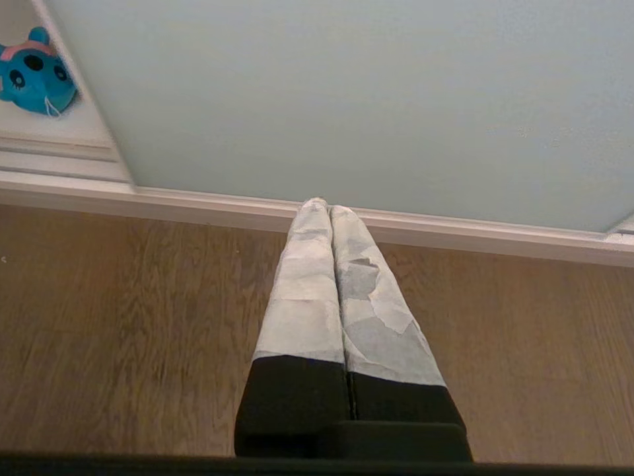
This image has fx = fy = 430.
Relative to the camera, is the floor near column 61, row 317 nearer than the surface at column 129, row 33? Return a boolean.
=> false
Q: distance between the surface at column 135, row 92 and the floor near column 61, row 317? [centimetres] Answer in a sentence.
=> The floor near column 61, row 317 lies at a distance from the surface at column 135, row 92 of about 40.9cm.
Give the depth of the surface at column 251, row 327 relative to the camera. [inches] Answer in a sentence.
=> The z-distance from the camera to the surface at column 251, row 327 is 28.1in.
